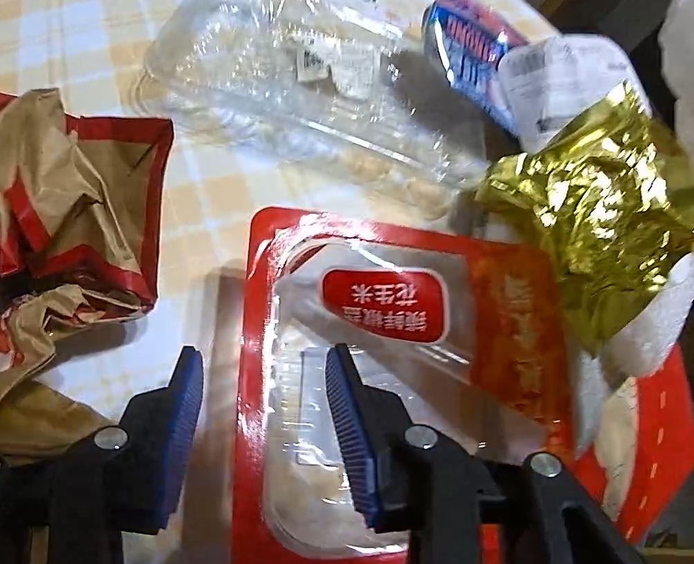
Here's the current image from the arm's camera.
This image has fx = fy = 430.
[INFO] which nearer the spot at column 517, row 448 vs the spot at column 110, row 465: spot at column 110, row 465
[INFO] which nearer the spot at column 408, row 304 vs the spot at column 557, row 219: spot at column 408, row 304
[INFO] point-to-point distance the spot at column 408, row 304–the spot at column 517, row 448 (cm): 7.8
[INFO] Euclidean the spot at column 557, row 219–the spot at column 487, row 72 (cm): 9.8
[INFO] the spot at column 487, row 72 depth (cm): 23.0
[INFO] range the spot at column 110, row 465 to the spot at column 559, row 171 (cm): 24.8
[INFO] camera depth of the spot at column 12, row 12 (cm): 16.7
